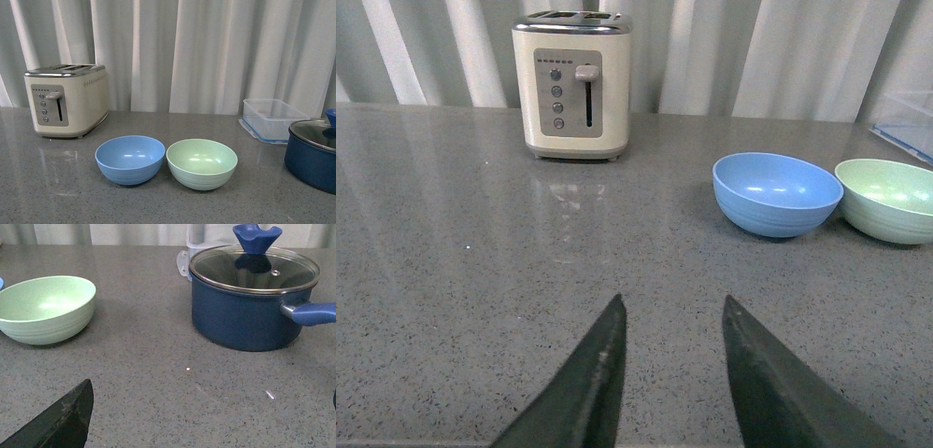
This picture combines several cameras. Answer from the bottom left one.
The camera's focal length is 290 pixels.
**Question:** The green bowl seen at 42,308 sideways from the fingers: how far? Tell me briefly.
**Answer:** Close to 226 mm left.

**Question:** how far forward must the claw go to be level with the green bowl seen at 42,308
Tell me briefly.
**Answer:** About 318 mm along the axis.

